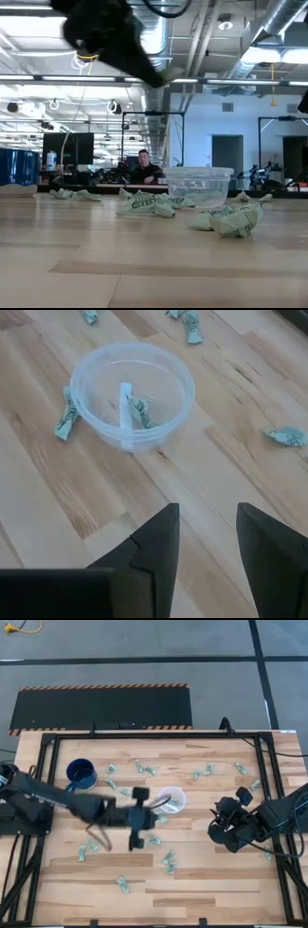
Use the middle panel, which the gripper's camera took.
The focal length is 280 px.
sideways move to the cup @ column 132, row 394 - 2.6 inches left
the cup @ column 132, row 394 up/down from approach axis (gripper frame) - 0.9 inches up
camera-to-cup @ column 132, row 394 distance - 11.8 inches
